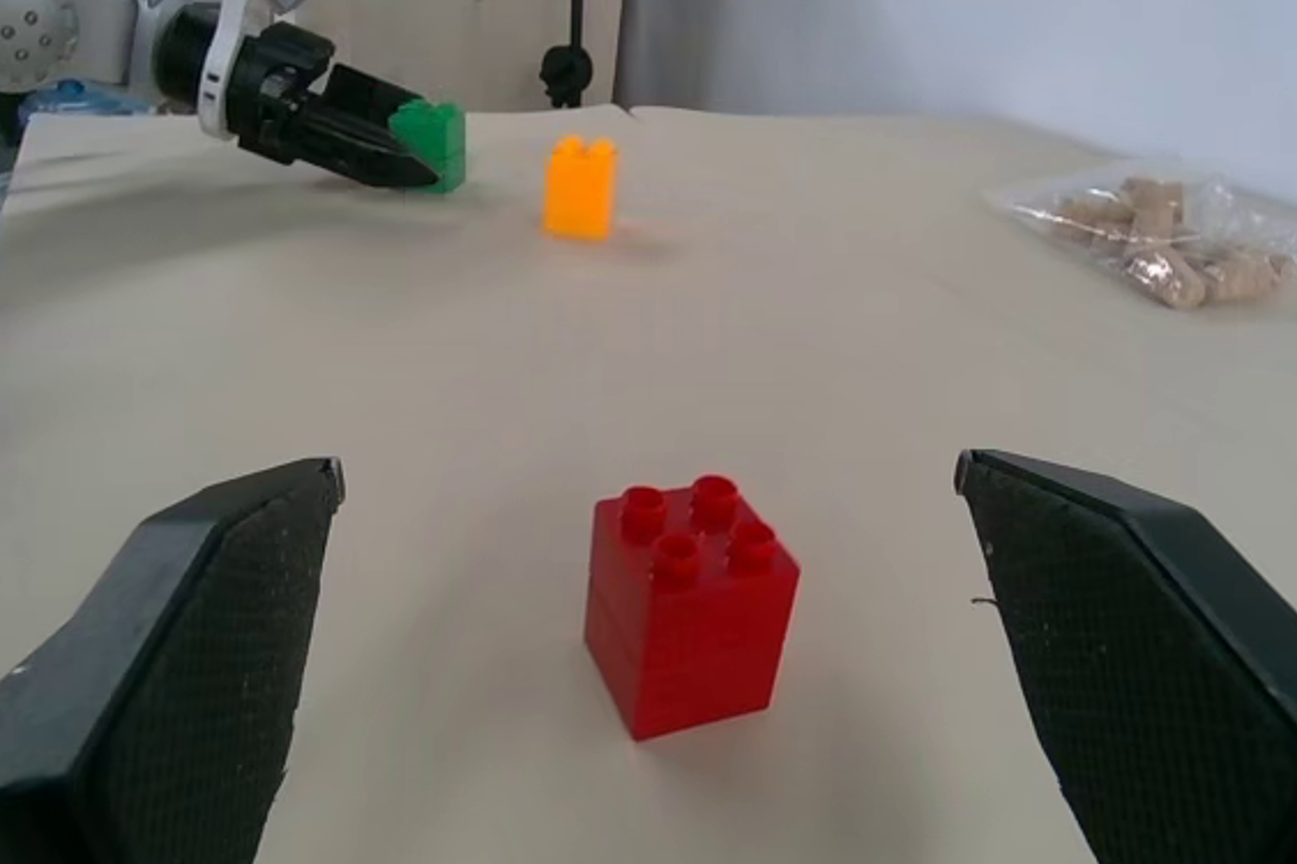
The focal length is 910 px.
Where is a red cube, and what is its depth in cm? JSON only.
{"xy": [692, 602], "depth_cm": 16.7}
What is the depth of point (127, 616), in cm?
6.5
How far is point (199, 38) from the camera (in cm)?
43.3
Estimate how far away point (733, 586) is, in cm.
16.9
